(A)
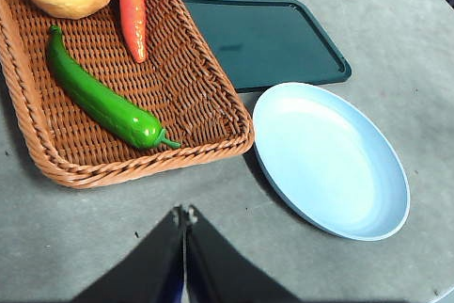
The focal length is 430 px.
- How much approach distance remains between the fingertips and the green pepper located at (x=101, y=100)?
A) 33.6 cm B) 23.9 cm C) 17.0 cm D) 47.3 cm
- B)
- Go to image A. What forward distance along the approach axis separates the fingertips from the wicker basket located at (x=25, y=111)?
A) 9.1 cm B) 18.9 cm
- B)
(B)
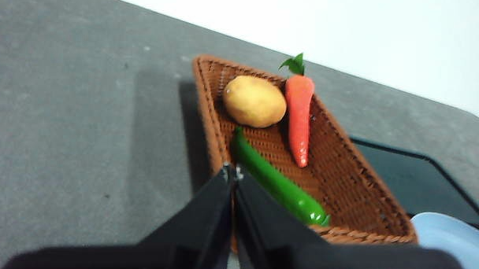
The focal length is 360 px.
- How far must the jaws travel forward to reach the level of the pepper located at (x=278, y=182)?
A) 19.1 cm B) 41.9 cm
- A)
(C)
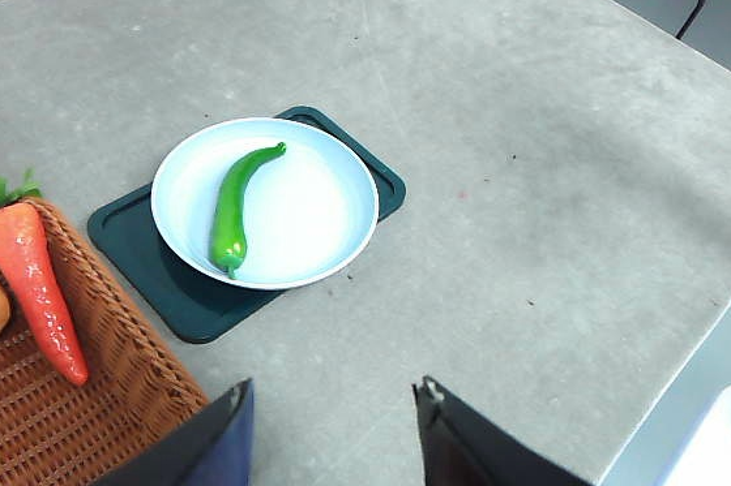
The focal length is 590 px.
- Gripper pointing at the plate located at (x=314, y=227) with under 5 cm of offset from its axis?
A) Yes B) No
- B)
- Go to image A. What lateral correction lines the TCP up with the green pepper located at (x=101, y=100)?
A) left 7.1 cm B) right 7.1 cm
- A)
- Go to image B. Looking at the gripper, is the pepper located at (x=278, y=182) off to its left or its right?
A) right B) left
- A)
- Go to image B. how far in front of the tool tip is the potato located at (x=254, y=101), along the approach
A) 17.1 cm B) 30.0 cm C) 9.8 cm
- B)
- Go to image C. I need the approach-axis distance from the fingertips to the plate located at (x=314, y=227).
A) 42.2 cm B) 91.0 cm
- A)
